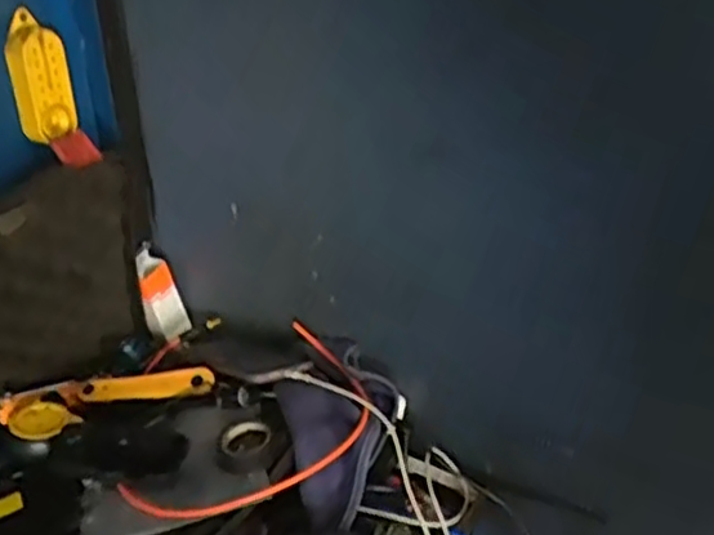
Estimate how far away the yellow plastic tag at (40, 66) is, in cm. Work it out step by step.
Opposite edges: (19, 5), (51, 142)
True span ≈ 13.0 cm
Apparent span = √((51 - 19)² + (142 - 5)²) = 141 px
Focal length ≈ 820 px
Depth = focal length · true span / apparent span = 820 · 13.0 / 141 = 75.6 cm
